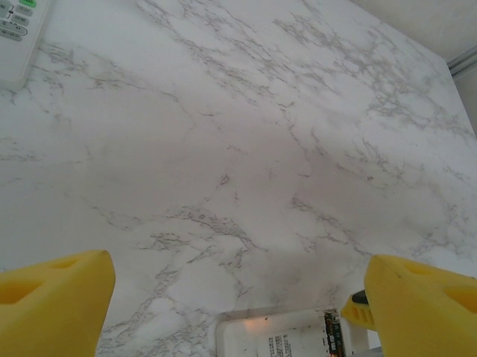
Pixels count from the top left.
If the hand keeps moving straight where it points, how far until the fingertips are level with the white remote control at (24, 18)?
Roughly 20.3 cm.
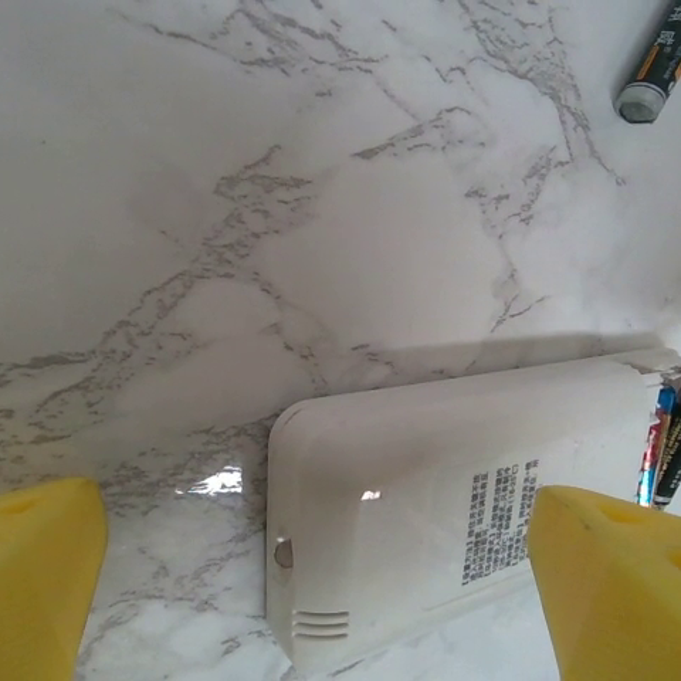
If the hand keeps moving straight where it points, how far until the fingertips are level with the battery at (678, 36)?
Roughly 7.6 cm.
